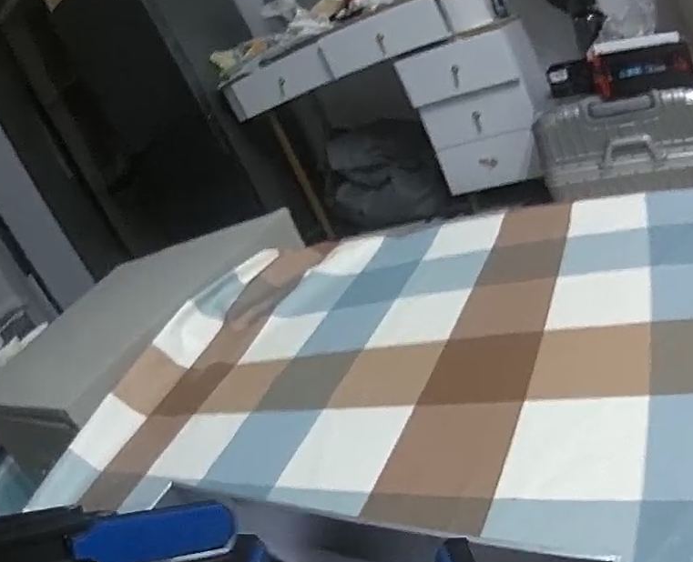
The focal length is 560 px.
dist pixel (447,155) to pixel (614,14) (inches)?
About 31.6 inches apart.
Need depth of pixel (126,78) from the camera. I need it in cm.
Pixel (126,78) sits about 197.4 centimetres away.
